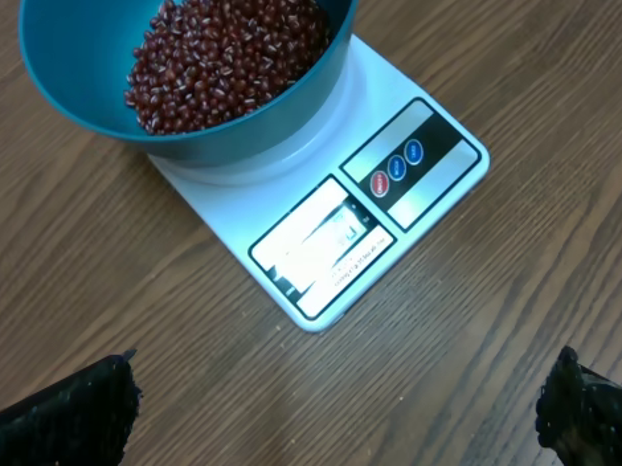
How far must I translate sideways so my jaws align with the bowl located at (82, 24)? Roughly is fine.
145 mm left
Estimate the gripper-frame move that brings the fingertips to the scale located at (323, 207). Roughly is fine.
13 mm left, 27 mm down, 160 mm forward
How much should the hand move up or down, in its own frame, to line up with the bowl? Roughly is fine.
70 mm up
